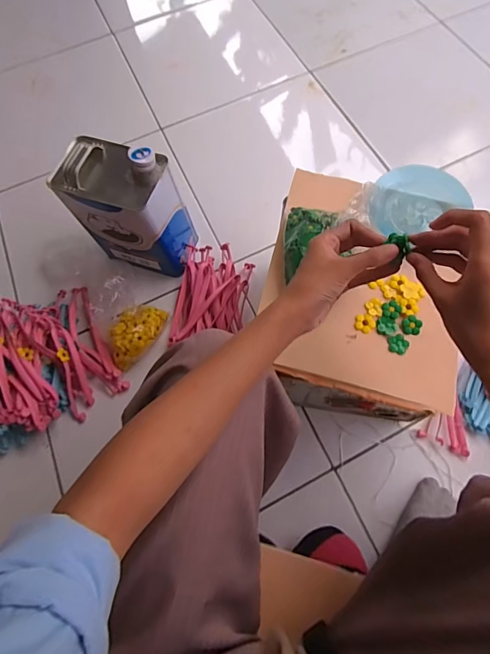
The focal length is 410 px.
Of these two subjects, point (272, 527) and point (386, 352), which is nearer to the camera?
point (386, 352)

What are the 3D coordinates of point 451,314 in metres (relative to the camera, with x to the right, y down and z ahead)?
(0.162, -0.012, 0.317)

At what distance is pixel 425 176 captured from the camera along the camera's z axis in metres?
0.505

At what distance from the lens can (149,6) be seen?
1417mm

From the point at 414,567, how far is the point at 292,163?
2.666 ft

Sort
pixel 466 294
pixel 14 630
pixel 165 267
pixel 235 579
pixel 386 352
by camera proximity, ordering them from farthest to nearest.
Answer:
pixel 165 267, pixel 386 352, pixel 235 579, pixel 466 294, pixel 14 630

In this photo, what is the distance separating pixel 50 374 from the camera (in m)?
0.734

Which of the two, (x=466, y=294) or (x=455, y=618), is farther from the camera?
(x=455, y=618)

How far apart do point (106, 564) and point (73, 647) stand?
3.7cm

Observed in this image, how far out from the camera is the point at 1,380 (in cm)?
67.4

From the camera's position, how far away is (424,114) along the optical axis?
0.909 metres

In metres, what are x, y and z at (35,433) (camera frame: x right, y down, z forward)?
(-0.334, 0.160, 0.718)

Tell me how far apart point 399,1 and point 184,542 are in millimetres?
1284

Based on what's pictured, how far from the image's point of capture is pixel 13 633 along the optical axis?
232mm

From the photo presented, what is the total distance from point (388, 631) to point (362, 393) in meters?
0.202

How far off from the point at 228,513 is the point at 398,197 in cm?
41.9

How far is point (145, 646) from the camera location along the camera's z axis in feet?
1.234

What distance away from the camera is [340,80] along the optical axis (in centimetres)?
92.5

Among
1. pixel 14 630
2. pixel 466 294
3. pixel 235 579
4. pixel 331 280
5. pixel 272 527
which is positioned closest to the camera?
pixel 14 630

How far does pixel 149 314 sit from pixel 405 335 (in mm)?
436

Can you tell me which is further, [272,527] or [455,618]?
[272,527]

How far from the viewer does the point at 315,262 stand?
36.2cm

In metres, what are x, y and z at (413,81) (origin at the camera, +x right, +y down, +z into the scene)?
(0.419, -0.613, 0.912)
